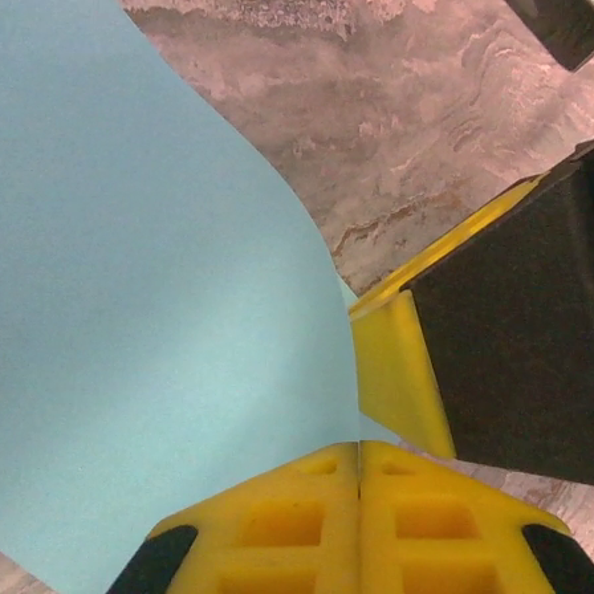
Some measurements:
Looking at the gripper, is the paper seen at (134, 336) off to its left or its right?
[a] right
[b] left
b
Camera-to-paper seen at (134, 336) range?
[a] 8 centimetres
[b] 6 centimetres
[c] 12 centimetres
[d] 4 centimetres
c
